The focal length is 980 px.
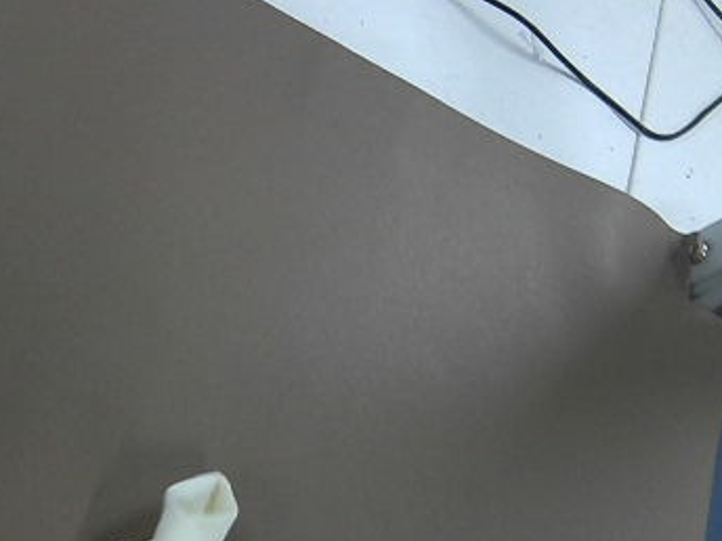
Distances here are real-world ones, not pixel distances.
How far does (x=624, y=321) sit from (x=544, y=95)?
0.216 metres

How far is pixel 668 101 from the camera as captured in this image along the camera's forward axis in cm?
60.2

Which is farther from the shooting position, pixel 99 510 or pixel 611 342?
pixel 611 342

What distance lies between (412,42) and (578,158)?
0.111 meters

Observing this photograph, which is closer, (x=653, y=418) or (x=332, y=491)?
(x=332, y=491)

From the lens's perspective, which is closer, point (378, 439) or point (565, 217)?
point (378, 439)

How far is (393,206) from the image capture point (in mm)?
346

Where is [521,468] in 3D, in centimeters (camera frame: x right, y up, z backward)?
(5.3, -6.6, -32.9)

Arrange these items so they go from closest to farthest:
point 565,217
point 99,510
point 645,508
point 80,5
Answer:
point 99,510 → point 80,5 → point 645,508 → point 565,217

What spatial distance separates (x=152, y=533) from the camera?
265mm

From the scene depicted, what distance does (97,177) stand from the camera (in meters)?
0.299

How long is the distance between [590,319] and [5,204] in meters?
0.211

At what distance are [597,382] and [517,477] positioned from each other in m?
0.053

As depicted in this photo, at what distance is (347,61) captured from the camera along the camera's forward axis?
1.186ft

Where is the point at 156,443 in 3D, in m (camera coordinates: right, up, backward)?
(-0.059, -0.050, -0.276)

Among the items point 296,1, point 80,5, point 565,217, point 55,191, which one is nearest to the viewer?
point 55,191

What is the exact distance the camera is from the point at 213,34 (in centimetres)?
33.9

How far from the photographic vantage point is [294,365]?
0.305m

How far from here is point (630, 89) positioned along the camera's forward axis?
0.592 metres

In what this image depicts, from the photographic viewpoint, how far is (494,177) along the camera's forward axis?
1.220ft

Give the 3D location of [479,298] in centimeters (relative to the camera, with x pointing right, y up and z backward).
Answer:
(4.2, -1.0, -34.8)

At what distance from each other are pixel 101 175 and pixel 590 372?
18.5 cm

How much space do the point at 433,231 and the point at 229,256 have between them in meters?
0.079
